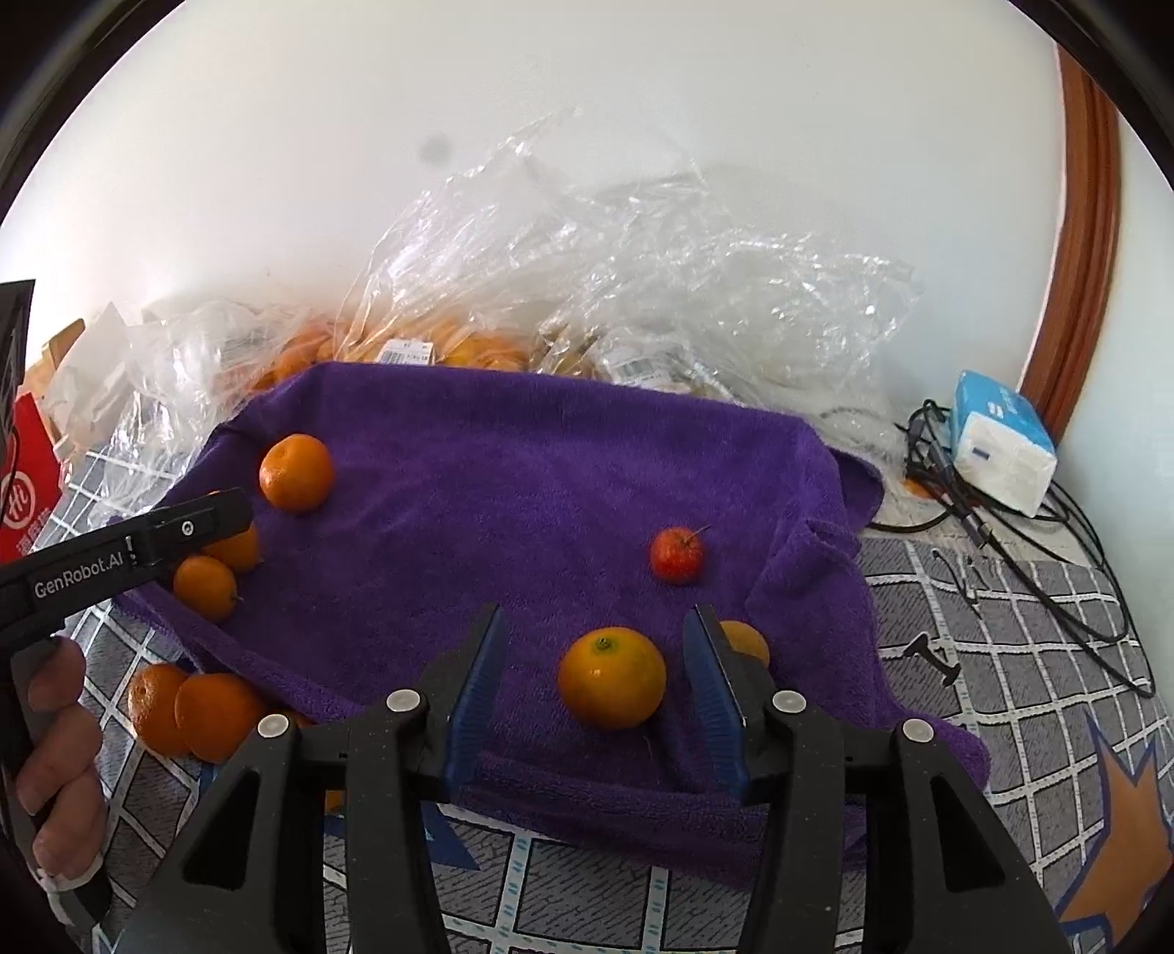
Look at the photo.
Comparing the real sizes of the orange seen at column 610, row 676 and the small red fruit seen at column 676, row 554, the larger is the orange.
In image terms, the vertical direction the purple towel seen at column 514, row 478 must move to reach the orange seen at column 610, row 676 is down.
toward the purple towel seen at column 514, row 478, the camera-relative depth direction for the orange seen at column 610, row 676: farther
the location of the orange seen at column 610, row 676 relative to the small red fruit seen at column 676, row 554, in camera left/right, up/down, forward/back: 3 centimetres left, 3 centimetres down and 5 centimetres back
